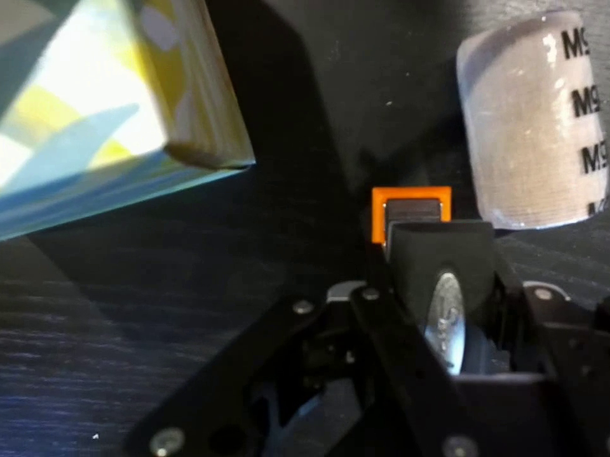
From the lens, the spot at (346, 136) is about twenty-one centimetres away.
In this image, the spot at (249, 86) is behind the stapler seen at (443, 257) by roughly six centimetres.
A string stretched from the stapler seen at (443, 257) to the spot at (280, 326) would measure six centimetres.
